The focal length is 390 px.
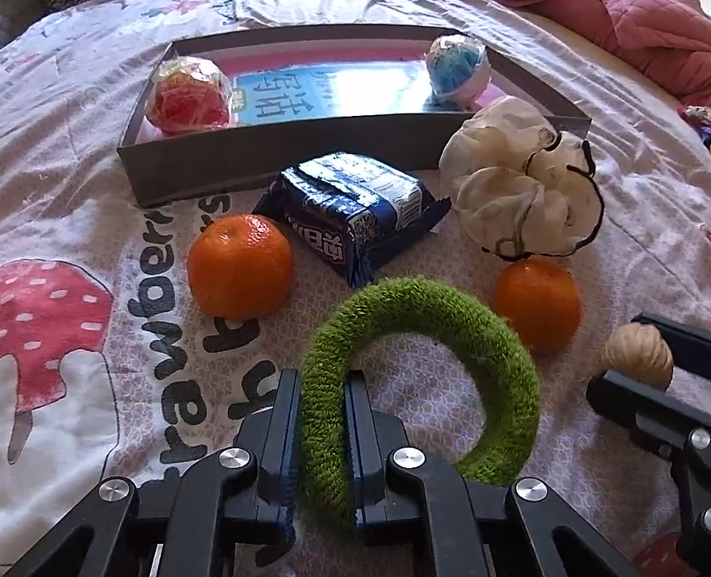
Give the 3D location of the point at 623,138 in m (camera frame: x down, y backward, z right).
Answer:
(-0.135, -0.282, 0.251)

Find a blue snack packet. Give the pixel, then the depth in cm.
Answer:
[358, 207], 14.4 cm

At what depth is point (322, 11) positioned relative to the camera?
0.456 m

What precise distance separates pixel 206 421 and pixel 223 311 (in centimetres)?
3.9

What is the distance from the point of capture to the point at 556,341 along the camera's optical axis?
0.139 m

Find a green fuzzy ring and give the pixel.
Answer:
(460,316)

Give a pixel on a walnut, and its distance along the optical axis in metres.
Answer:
(639,351), 0.111 metres

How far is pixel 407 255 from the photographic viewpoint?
0.560 feet

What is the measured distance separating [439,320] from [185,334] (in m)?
0.093

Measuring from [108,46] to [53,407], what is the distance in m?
0.486

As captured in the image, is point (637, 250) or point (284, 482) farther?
point (637, 250)

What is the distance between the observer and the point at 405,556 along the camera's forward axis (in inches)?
3.78

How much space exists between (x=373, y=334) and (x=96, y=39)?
0.580 m

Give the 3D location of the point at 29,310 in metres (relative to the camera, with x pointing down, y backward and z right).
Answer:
(0.011, -0.128, -0.141)

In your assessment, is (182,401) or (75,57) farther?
(75,57)

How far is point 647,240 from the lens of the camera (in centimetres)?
19.7

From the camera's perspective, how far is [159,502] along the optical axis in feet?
0.212

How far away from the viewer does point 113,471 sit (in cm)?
10.0

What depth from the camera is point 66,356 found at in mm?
122

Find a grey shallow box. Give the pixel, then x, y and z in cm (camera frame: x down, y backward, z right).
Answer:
[269, 150], at (-7.0, -18.8, -4.3)

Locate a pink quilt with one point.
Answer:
[652, 16]

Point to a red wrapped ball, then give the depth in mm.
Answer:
(189, 96), 188 mm

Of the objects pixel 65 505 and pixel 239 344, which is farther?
pixel 239 344
